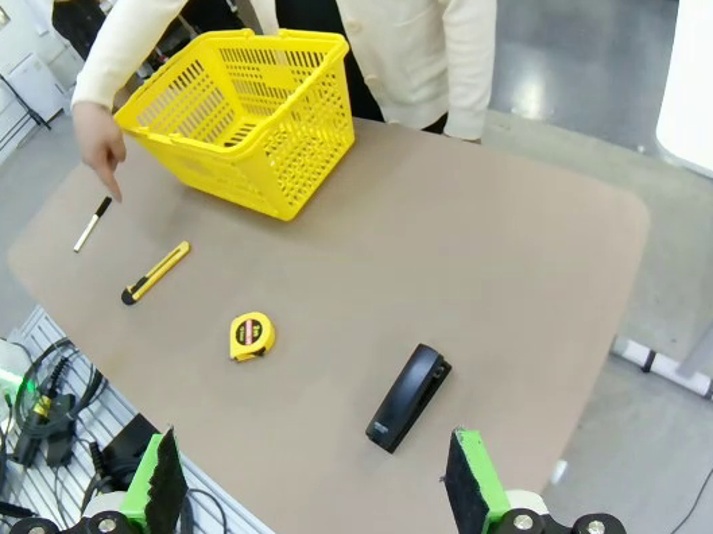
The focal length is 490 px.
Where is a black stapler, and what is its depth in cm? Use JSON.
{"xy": [426, 368], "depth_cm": 48.9}
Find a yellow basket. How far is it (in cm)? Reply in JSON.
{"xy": [244, 115], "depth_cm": 90.8}
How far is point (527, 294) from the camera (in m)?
0.542
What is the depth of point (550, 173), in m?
0.612
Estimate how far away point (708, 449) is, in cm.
103.0
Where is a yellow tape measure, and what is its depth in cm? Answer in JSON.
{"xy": [252, 335], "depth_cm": 63.0}
